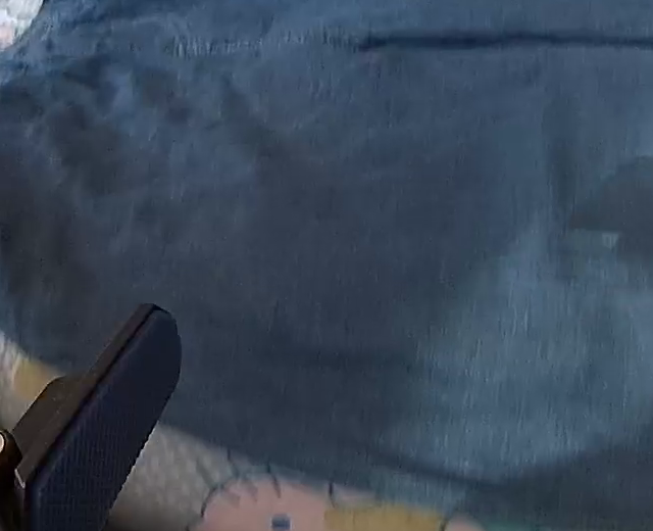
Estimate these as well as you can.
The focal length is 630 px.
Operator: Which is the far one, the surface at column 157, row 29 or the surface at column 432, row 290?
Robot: The surface at column 157, row 29 is deeper.
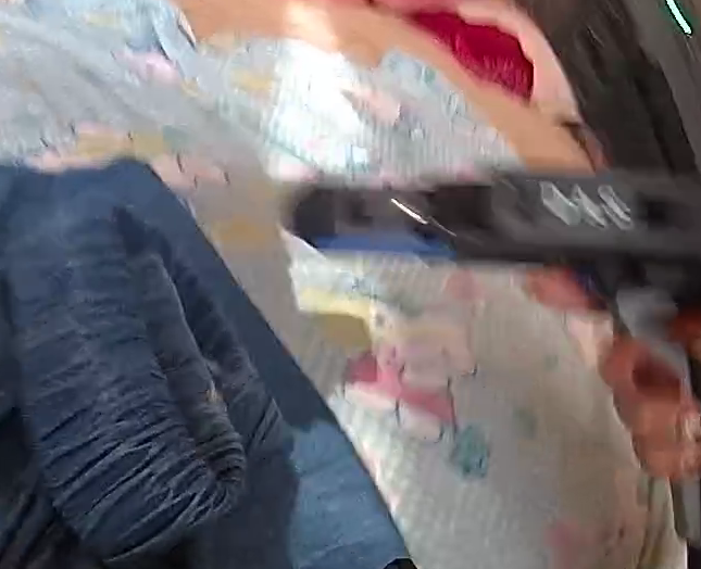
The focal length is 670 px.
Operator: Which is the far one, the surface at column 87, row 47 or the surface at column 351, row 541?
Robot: The surface at column 87, row 47 is deeper.
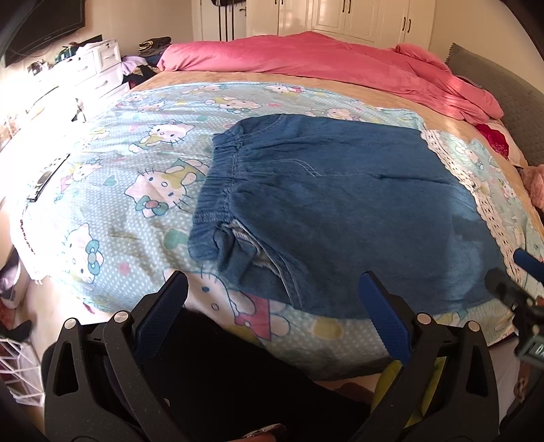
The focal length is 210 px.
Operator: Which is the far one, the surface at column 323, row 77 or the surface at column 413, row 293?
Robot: The surface at column 323, row 77 is deeper.
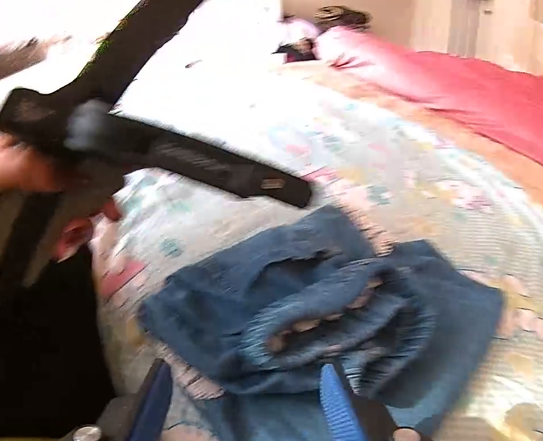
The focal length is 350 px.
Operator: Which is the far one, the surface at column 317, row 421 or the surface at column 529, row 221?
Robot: The surface at column 529, row 221 is deeper.
